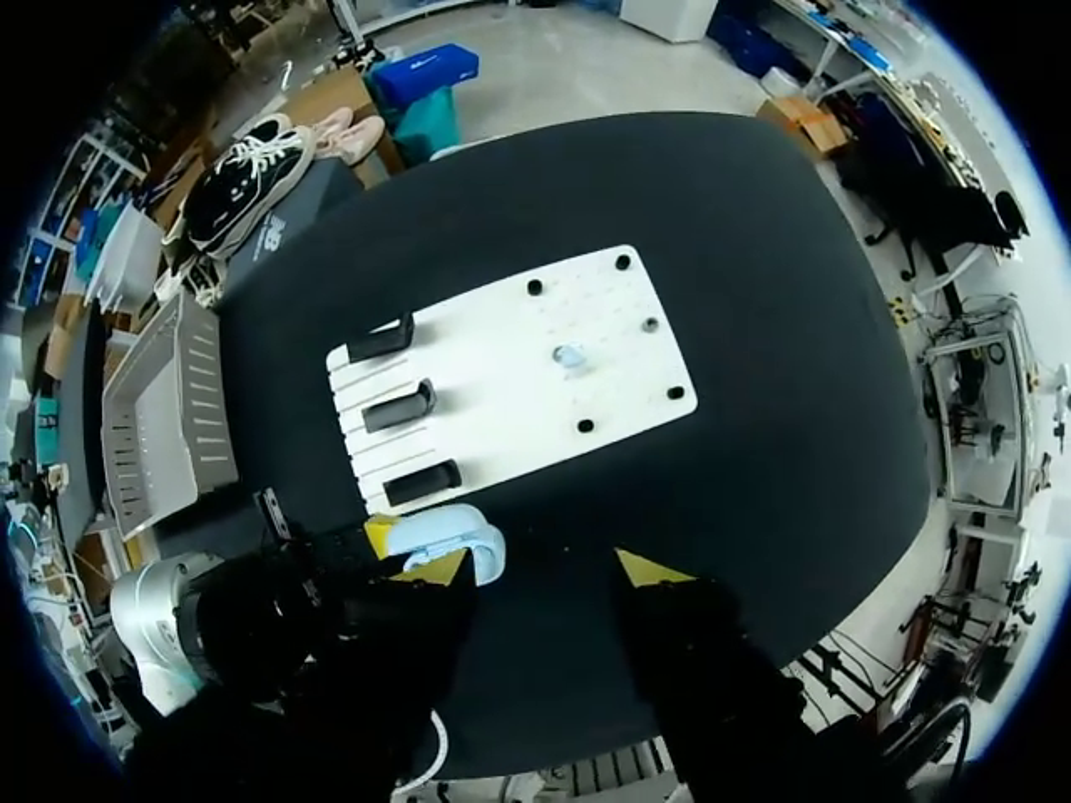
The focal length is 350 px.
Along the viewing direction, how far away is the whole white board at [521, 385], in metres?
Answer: Looks like 0.279 m.
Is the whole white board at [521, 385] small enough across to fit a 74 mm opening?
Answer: no
